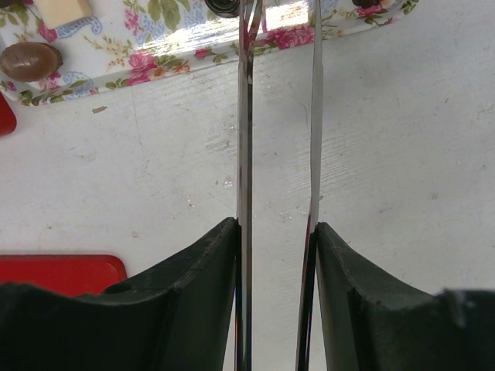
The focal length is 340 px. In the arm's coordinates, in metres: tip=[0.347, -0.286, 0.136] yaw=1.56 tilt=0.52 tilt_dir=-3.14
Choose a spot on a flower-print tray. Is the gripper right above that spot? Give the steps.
Flower-print tray: at (147, 40)
Where the gripper would land: (284, 155)
Offset right in the image: about -0.096 m
Offset up in the image: about 0.083 m
Image right, in the arm's axes = (cos(yaw), sin(yaw)) = (cos(1.56), sin(1.56)) = (0.011, 1.000)
Image up, in the arm's axes = (-sin(yaw), cos(yaw)) = (-1.000, 0.011)
Move = offset right * image right + offset up * image up = -0.096 * (0.011, 1.000) + 0.083 * (-1.000, 0.011) = (-0.084, -0.095) m
Goal = tip + move = (0.347, -0.286) + (-0.084, -0.095) = (0.263, -0.381) m
Distance to move = sqrt((-0.084)^2 + (-0.095)^2) = 0.127 m
Lined up (within 0.02 m)? 0.127 >= 0.02, so no
